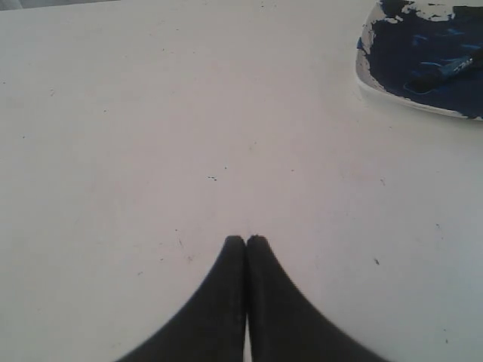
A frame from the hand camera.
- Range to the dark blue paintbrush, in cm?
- Around 39.8 cm.
